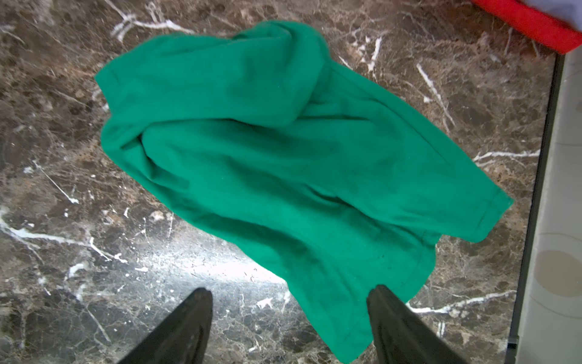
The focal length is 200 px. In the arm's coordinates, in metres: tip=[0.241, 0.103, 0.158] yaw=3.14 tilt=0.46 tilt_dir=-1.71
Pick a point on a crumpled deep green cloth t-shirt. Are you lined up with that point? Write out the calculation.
Crumpled deep green cloth t-shirt: pixel (283, 158)
Going straight down, the gripper lands at: (283, 229)
Gap right in the image: about 0.000 m
Gap up in the image: about 0.073 m
Image right, in the arm's axes = (cos(yaw), sin(yaw)) = (cos(3.14), sin(3.14)) = (-1.000, 0.002)
Image up, in the arm's axes = (-sin(yaw), cos(yaw)) = (-0.002, -1.000)
Move = gap right * image right + gap up * image up = 0.000 * (-1.000, 0.002) + 0.073 * (-0.002, -1.000) = (0.000, -0.073) m
Target = tip + move = (0.241, 0.103) + (0.000, -0.073) = (0.241, 0.030) m
Length of the move = sqrt(0.000^2 + (-0.073)^2) = 0.073 m
Lined up (within 0.02 m)? 0.073 >= 0.02, so no
